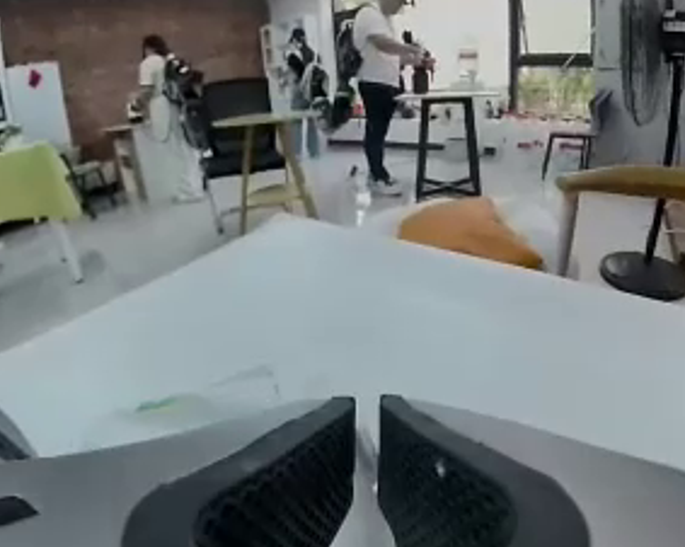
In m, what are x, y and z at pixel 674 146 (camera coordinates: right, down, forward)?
(1.288, -0.454, 1.046)

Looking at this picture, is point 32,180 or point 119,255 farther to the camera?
point 119,255

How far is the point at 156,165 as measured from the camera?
3.23 meters

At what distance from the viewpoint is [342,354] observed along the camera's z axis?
0.835 feet

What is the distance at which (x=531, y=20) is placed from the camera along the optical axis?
120.56 inches

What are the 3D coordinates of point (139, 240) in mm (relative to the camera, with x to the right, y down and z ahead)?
(-1460, -205, 2439)

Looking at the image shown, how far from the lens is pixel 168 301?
34.3 cm

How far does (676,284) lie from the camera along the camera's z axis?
1183 mm

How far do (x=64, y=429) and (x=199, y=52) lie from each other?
553.5 cm

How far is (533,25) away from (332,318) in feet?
14.36

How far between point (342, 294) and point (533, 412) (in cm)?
18.1

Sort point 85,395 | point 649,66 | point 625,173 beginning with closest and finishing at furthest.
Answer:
point 85,395, point 625,173, point 649,66

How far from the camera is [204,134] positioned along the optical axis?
2200mm

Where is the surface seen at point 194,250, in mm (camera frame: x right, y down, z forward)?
(-918, -129, 2190)

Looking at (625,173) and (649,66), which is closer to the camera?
(625,173)

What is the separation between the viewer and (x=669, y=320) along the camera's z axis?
219 millimetres

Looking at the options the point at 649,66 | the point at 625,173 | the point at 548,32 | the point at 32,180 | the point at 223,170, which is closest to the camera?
the point at 625,173

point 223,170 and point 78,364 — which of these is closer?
point 78,364

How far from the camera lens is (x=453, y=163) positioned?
3571 mm

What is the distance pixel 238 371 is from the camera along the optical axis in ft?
0.81

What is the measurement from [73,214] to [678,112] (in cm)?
287.7

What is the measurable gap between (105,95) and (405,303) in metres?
4.95

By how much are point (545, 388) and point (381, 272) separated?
0.18 m
